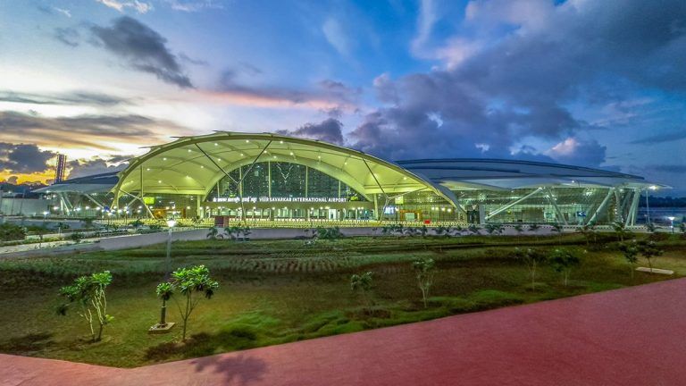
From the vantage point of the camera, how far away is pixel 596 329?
10.3 meters

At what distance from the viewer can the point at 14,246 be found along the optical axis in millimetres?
25688

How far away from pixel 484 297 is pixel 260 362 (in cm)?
1016

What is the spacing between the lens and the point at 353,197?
6512cm

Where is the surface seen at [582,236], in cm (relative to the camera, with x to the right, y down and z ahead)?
(2384, 431, 3219)

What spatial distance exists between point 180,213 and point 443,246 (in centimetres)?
6603

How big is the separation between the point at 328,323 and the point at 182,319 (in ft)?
18.8

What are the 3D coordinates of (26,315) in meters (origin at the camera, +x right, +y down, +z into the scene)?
(-12.64, 4.90, 12.92)

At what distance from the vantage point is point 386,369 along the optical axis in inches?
307

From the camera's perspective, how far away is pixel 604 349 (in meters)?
8.71

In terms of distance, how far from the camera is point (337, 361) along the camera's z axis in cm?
838

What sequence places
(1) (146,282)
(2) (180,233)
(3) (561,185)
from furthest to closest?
(3) (561,185), (2) (180,233), (1) (146,282)

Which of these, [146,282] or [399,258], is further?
[399,258]

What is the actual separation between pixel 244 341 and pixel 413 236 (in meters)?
27.3

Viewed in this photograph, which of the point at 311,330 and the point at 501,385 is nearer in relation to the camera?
the point at 501,385

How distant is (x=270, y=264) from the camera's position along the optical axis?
2081 cm

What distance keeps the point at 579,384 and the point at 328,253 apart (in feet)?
63.2

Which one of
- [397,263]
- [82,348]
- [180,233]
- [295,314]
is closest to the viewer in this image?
[82,348]

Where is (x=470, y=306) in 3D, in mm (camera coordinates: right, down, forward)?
(5052, 4520, 12852)

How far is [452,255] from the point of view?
22.9 meters

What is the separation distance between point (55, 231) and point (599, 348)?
1970 inches

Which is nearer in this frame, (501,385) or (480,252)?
(501,385)

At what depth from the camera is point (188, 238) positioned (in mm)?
34406
